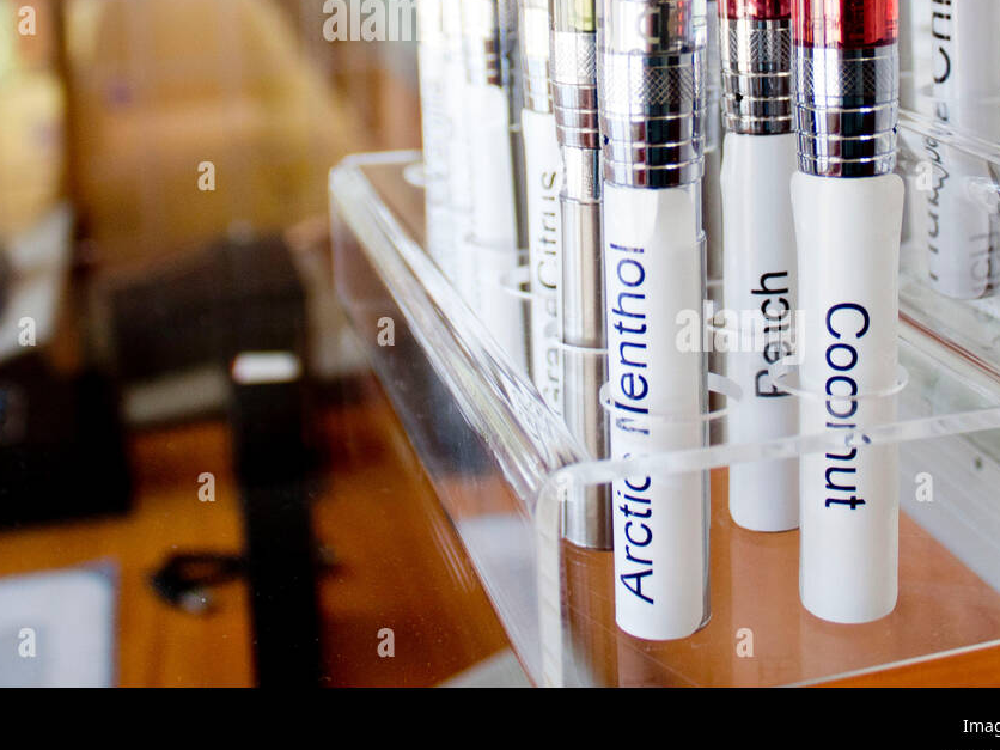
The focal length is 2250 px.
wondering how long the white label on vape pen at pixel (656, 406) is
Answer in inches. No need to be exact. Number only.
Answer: 3
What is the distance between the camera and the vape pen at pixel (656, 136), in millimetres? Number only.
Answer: 338
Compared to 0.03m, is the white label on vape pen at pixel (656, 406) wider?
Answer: No
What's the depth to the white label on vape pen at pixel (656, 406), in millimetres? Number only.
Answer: 345
